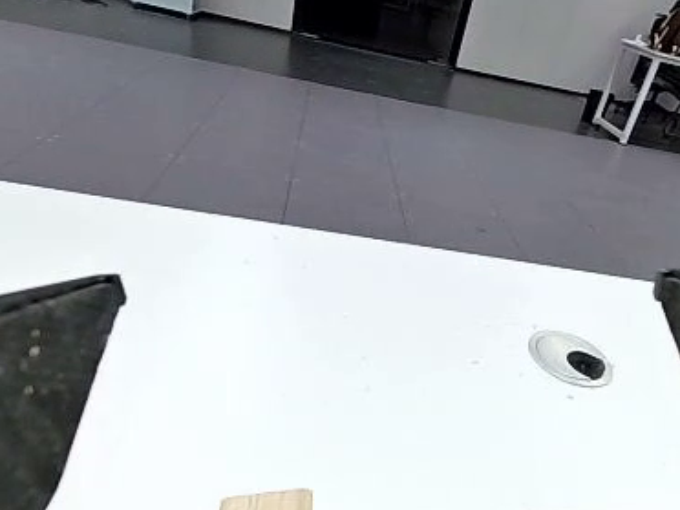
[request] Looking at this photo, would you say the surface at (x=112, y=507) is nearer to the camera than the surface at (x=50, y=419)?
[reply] No
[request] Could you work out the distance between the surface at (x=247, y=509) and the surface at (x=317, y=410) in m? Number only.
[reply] 0.087
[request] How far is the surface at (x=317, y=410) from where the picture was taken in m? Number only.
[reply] 0.314
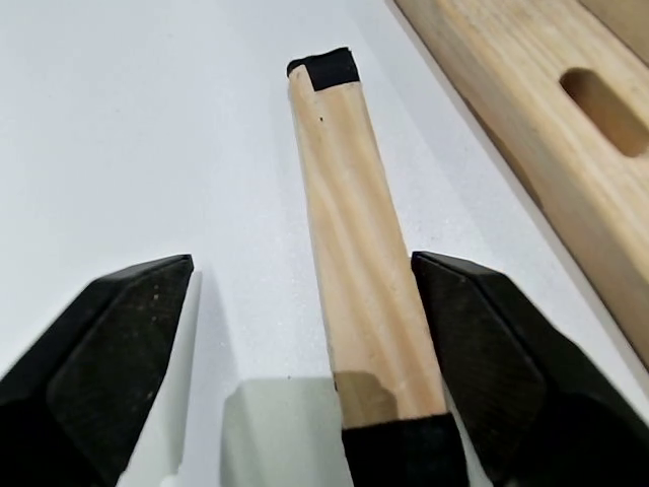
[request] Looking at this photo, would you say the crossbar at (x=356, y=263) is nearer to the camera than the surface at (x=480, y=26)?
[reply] Yes
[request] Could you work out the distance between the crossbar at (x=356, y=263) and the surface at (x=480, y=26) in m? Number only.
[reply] 0.104
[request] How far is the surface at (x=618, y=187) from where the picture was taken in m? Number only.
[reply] 0.084
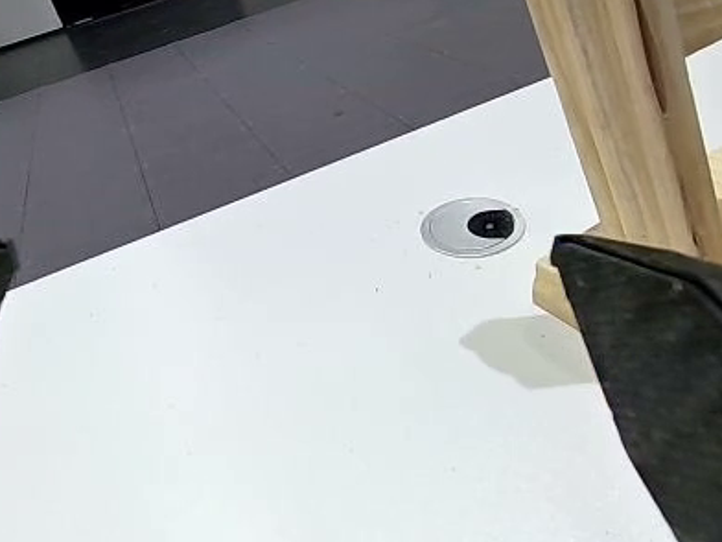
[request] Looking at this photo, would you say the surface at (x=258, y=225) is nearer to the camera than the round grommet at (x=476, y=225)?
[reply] No
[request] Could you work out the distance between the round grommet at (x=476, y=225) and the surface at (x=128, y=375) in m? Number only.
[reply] 0.241
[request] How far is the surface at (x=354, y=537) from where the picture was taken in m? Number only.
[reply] 0.224
